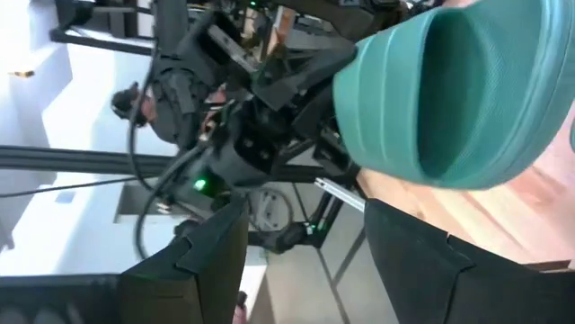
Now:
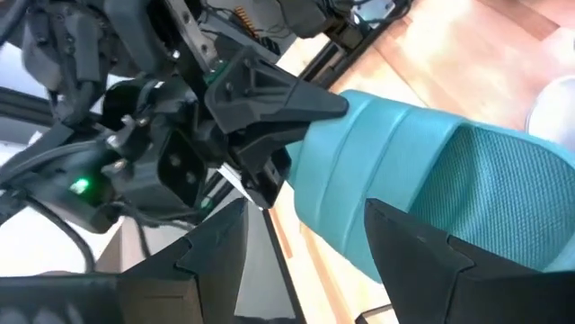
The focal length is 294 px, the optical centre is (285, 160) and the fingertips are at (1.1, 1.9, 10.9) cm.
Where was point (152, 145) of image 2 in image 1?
[230, 135]
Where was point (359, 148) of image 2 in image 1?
[370, 79]
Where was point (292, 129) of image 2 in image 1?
[325, 88]
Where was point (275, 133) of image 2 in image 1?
[315, 98]
